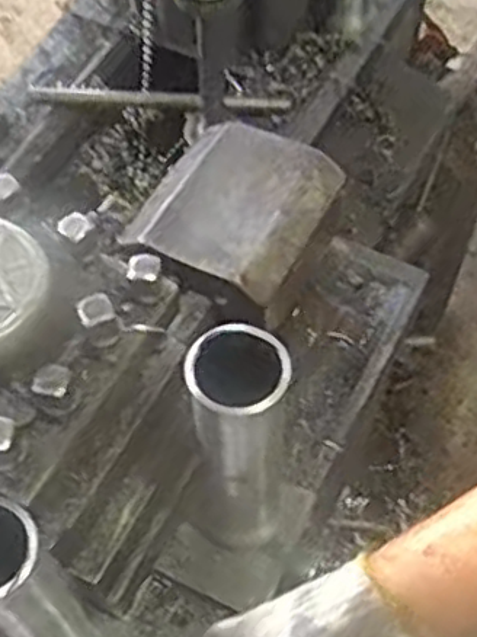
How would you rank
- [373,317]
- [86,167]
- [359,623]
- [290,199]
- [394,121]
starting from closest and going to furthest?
[359,623], [290,199], [373,317], [86,167], [394,121]

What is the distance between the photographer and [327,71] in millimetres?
861

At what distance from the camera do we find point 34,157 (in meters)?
0.817

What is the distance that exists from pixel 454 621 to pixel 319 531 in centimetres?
106.7

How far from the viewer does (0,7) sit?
2.222m

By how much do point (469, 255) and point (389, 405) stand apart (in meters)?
0.412

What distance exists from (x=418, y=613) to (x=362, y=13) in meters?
0.653

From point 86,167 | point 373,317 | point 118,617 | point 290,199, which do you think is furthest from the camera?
point 86,167

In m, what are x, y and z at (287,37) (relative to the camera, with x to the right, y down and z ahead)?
(0.047, -0.268, 0.870)

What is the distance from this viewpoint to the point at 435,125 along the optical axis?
98.0 cm

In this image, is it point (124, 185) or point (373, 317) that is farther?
point (124, 185)

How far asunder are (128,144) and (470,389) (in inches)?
37.96

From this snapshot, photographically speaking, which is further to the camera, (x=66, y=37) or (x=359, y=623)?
(x=66, y=37)

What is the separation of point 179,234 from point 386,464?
3.270 feet

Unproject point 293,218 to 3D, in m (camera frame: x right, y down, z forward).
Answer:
(0.038, -0.068, 0.611)

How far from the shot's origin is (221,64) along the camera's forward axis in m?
0.870

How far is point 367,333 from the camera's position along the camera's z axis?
67.6 centimetres

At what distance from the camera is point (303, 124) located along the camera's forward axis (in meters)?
0.851

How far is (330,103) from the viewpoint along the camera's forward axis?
865 millimetres

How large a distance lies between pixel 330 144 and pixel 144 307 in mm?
473

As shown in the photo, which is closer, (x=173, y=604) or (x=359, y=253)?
(x=173, y=604)

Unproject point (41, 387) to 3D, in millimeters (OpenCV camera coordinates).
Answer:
(-97, 34, 419)

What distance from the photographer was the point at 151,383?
531mm
